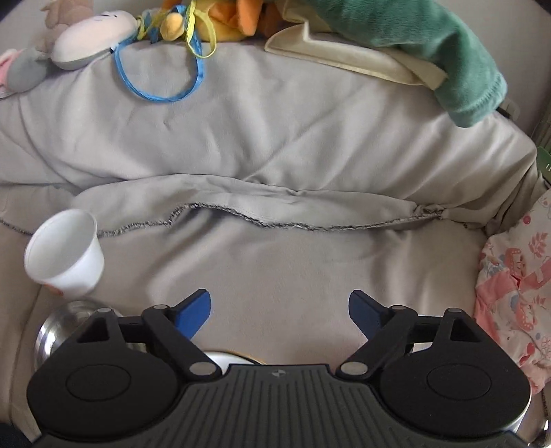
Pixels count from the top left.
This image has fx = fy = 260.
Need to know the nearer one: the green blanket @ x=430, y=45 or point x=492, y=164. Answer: the green blanket @ x=430, y=45
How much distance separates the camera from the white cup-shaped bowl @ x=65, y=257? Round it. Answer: ~32 centimetres
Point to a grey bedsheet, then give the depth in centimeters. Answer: x=275, y=261, 39 centimetres
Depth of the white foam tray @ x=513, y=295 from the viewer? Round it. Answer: I can't tell, because I don't see any white foam tray.
